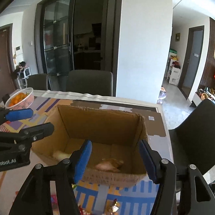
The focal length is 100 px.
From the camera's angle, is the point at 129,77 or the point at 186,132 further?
the point at 129,77

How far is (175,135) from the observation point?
60.9cm

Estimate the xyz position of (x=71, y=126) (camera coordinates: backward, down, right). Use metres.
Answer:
(-0.302, 0.058, -0.113)

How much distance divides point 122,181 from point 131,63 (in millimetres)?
1225

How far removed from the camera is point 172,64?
8.969 feet

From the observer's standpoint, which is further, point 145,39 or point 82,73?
point 145,39

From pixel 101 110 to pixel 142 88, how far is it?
1169 millimetres

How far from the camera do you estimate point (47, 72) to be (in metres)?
1.674

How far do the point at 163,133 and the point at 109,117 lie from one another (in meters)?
0.262

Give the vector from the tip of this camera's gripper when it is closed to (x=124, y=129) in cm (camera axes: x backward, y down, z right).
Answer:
(-14.0, 1.3, 3.4)

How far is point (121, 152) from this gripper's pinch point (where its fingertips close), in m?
0.197

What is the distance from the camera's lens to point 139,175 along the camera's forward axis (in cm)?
12.0

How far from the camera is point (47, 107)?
521 mm

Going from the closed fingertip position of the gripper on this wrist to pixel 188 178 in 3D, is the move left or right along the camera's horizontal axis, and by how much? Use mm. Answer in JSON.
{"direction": "right", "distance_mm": 44}

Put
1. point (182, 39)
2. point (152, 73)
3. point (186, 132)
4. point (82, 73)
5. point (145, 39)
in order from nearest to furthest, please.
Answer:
1. point (186, 132)
2. point (82, 73)
3. point (145, 39)
4. point (152, 73)
5. point (182, 39)

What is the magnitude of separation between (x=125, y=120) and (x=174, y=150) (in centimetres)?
52.8

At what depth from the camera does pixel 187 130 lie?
516 mm

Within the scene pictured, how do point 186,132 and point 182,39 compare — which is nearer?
point 186,132

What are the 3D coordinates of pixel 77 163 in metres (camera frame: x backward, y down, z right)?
(-0.073, 0.046, -0.026)

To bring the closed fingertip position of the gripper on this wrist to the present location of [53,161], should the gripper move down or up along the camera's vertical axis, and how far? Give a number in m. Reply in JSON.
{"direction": "down", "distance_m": 0.046}

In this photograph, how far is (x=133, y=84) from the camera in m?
1.286

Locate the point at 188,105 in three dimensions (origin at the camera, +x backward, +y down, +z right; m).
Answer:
(-1.871, -0.071, 1.899)

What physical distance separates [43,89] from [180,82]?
355.6 centimetres

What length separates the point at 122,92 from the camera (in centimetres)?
139.2

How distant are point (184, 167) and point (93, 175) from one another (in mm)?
142

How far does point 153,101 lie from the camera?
134.3 cm

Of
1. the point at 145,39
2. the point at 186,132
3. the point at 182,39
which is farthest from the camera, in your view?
the point at 182,39
